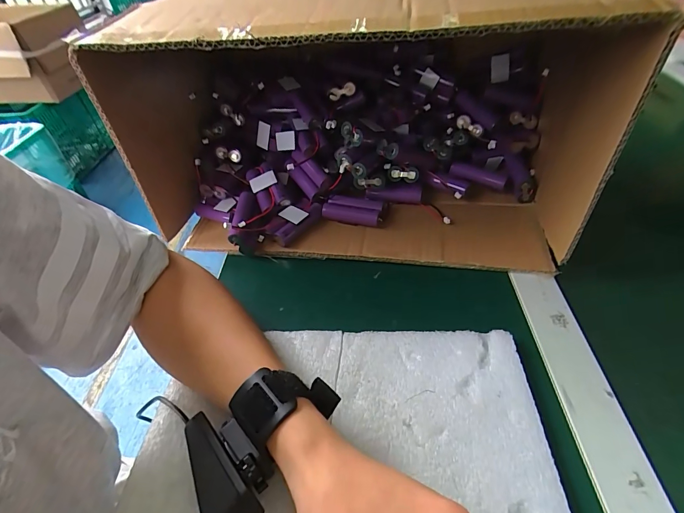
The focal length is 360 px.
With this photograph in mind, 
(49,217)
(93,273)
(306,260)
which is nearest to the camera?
(49,217)

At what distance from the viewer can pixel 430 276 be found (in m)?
0.369

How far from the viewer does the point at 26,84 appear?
5.057 feet

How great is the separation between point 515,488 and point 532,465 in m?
0.019

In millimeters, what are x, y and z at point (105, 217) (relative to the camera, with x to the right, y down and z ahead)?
(-179, -30, 272)

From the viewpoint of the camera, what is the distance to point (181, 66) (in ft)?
1.381

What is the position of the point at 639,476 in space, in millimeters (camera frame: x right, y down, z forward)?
(192, 142, 232)

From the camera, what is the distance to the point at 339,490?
0.172m

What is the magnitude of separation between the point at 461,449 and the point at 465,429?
0.014 metres

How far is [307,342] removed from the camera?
0.310 m

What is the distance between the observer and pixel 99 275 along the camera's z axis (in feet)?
0.820

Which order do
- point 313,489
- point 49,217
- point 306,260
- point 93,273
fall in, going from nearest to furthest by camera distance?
point 313,489 → point 49,217 → point 93,273 → point 306,260

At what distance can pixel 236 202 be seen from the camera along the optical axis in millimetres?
428

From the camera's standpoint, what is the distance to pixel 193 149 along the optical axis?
446 mm

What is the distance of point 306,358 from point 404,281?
131mm

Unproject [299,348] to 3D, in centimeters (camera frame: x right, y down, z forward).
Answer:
(-3.6, 7.8, 30.6)

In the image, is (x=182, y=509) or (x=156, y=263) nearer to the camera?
(x=182, y=509)

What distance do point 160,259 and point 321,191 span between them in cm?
19.1

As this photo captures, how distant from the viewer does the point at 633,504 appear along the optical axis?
22.3cm

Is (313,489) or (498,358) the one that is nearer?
(313,489)

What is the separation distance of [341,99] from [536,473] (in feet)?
1.322

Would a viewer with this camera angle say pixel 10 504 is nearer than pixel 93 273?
Yes

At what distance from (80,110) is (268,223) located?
2103 mm
